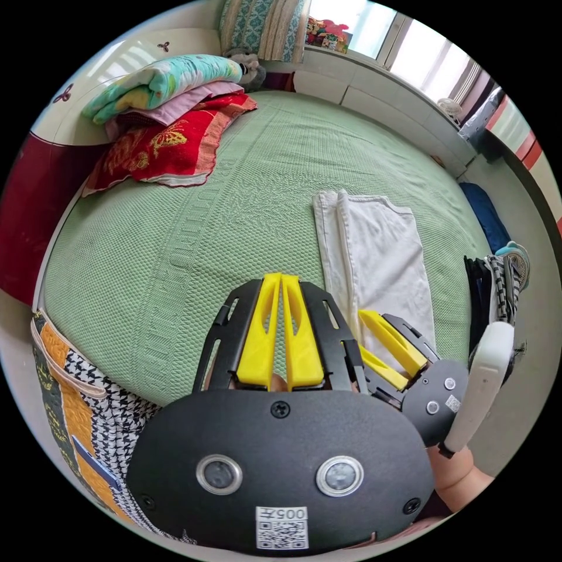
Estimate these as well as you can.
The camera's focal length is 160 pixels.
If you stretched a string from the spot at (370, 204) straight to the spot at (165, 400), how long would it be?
Around 58.8 cm, point to point.
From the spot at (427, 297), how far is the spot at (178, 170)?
Best guess: 66.5 cm.
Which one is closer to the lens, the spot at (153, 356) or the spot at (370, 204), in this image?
Going with the spot at (153, 356).
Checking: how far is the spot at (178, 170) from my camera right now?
About 28.5 cm.
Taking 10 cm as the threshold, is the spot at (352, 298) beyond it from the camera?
Yep.
